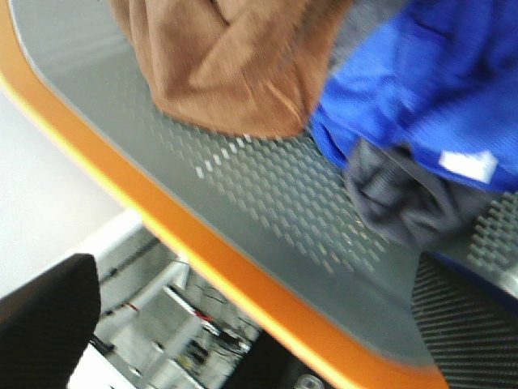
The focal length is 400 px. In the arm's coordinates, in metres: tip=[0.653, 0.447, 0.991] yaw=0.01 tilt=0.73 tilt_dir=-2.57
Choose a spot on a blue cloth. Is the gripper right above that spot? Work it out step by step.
Blue cloth: at (429, 85)
Spot straight below the gripper: (445, 70)
Error right in the image ≈ -0.005 m
Error up in the image ≈ -0.010 m
Image right, in the arm's axes = (cos(yaw), sin(yaw)) = (cos(0.01), sin(0.01)) = (1.000, 0.010)
Image up, in the arm's axes = (-sin(yaw), cos(yaw)) = (-0.010, 1.000)
Move = error right × image right + error up × image up = -0.005 × (1.000, 0.010) + (-0.010) × (-0.010, 1.000) = (-0.005, -0.010) m
Target = tip + move = (0.653, 0.447) + (-0.005, -0.010) = (0.648, 0.437) m
Distance to move = √((-0.005)² + (-0.010)²) = 0.011 m
Lined up (within 0.02 m)? 0.011 < 0.02, so yes
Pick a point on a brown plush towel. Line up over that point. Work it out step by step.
Brown plush towel: at (231, 66)
Spot straight below the gripper: (445, 70)
Error right in the image ≈ -0.119 m
Error up in the image ≈ -0.017 m
Image right, in the arm's axes = (cos(yaw), sin(yaw)) = (cos(0.01), sin(0.01)) = (1.000, 0.010)
Image up, in the arm's axes = (-sin(yaw), cos(yaw)) = (-0.010, 1.000)
Move = error right × image right + error up × image up = -0.119 × (1.000, 0.010) + (-0.017) × (-0.010, 1.000) = (-0.119, -0.018) m
Target = tip + move = (0.653, 0.447) + (-0.119, -0.018) = (0.534, 0.429) m
Distance to move = √((-0.119)² + (-0.018)²) = 0.120 m
Lined up already (within 0.02 m)? 0.120 ≥ 0.02, so no
